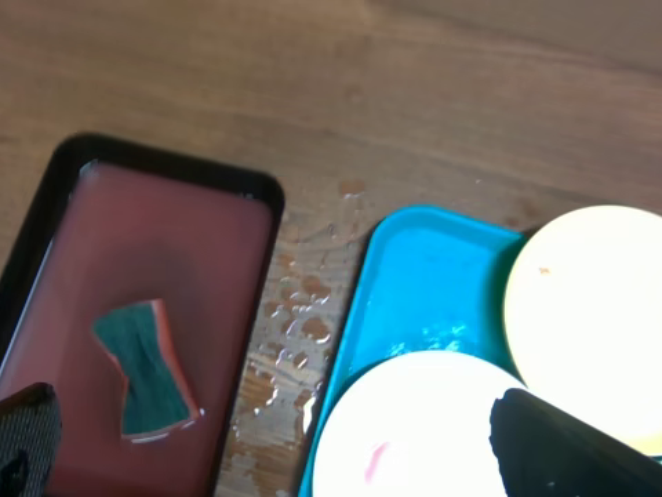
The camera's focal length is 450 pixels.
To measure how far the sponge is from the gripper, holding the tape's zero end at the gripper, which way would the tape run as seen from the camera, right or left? Left
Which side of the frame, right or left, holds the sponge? Left
